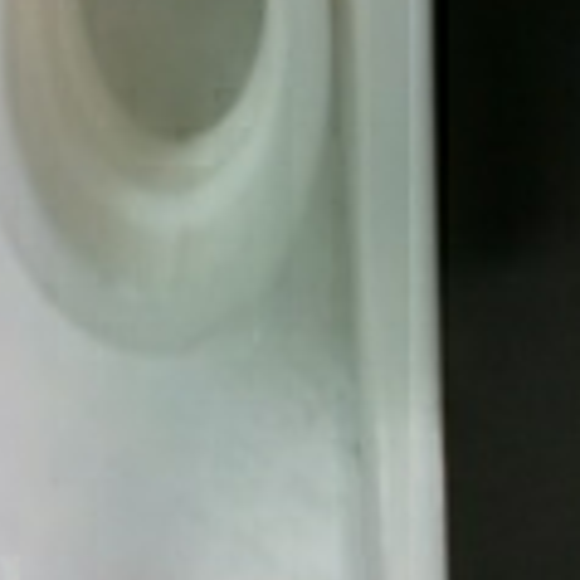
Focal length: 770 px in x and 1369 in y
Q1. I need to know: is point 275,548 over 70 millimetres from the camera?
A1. yes

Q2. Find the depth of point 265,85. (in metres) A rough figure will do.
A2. around 0.10 metres

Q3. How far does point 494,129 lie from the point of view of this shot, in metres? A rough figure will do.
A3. around 0.10 metres

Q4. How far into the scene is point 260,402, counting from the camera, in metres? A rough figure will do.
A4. around 0.11 metres

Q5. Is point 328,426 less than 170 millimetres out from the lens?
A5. yes

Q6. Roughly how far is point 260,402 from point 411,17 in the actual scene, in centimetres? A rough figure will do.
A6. around 4 centimetres

